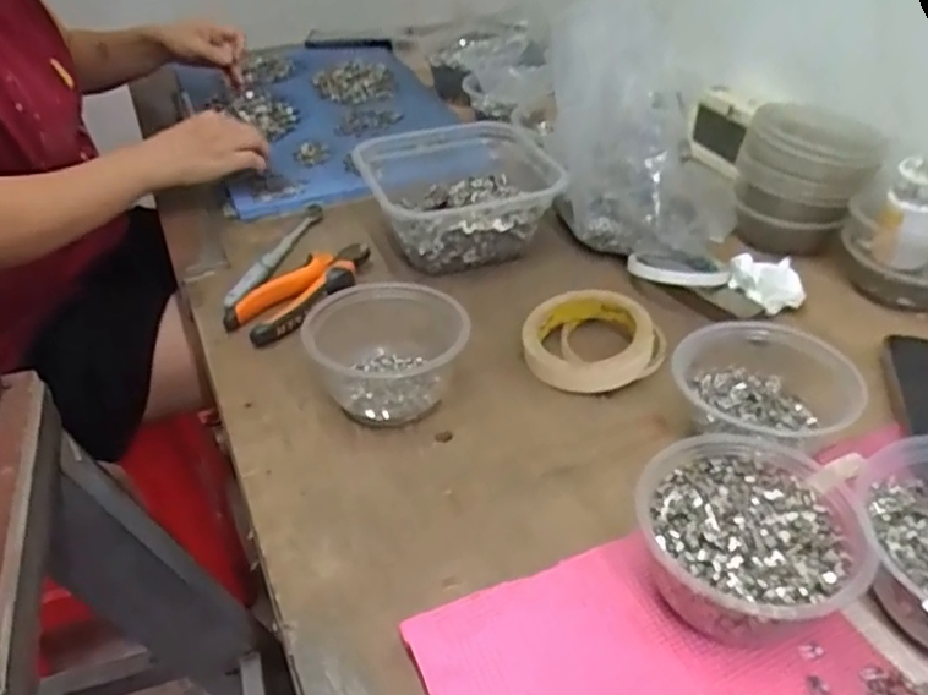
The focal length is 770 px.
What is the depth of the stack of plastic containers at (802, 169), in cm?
71.7
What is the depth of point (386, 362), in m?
0.535
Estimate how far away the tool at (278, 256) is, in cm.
72.9
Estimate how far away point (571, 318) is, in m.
0.587
